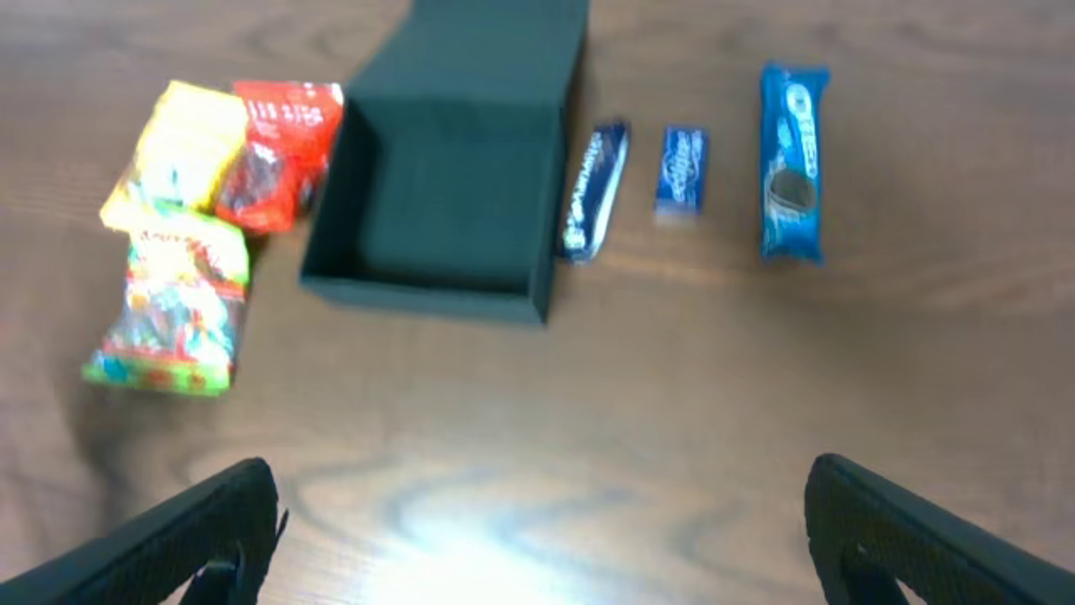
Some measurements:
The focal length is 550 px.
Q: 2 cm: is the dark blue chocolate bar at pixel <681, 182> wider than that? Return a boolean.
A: True
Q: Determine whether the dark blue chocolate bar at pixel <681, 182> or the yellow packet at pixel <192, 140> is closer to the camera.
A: The dark blue chocolate bar
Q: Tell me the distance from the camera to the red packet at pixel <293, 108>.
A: About 54.1 cm
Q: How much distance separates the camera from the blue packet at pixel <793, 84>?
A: About 48.0 cm
